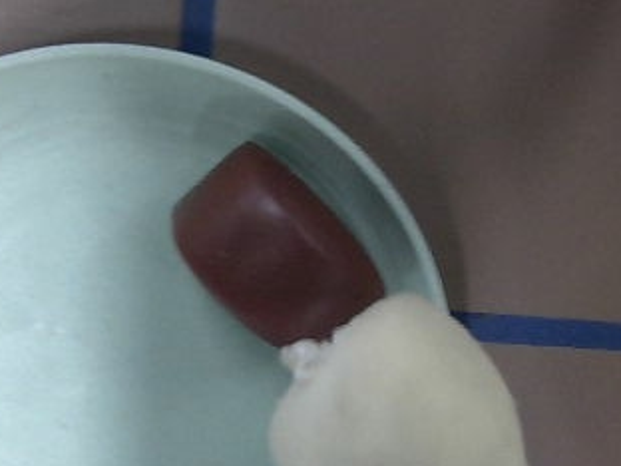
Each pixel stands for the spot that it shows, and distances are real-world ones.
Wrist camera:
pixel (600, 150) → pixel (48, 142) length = 17.0cm
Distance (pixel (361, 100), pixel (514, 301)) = 8.3cm
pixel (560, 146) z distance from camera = 28.7cm
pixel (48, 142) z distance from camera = 27.9cm
